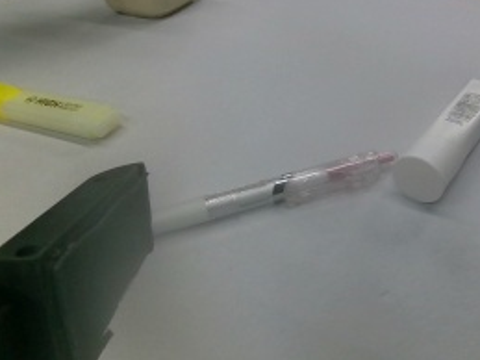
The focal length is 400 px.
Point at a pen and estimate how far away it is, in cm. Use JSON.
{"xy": [349, 173], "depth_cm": 19.6}
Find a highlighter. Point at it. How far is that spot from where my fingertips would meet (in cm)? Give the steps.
Where the fingertips would meet: at (327, 182), depth ≈ 11.2 cm
Highlighter: at (76, 117), depth ≈ 23.8 cm
Forward = object depth - fingertip depth = 23.8 - 11.2 = 12.6 cm
Right of the fingertips ≈ -13.9 cm
Down from the fingertips ≈ -2.9 cm
Distance = √(forward² + right² + down²) = √(12.6² + (-13.9)² + (-2.9)²) = 19.0 cm
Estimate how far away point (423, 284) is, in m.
0.154
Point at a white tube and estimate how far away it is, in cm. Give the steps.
Position in the image: (425, 169)
Edge pixels: (434, 124), (468, 155)
Size in the image = √((468 - 434)² + (155 - 124)²) = 46 px
True size ≈ 2.2 cm
Distance from the camera = focal length · true size / size in the image = 400 · 2.2 / 46 = 19.1 cm
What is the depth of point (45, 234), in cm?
6.1
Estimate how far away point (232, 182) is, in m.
0.205
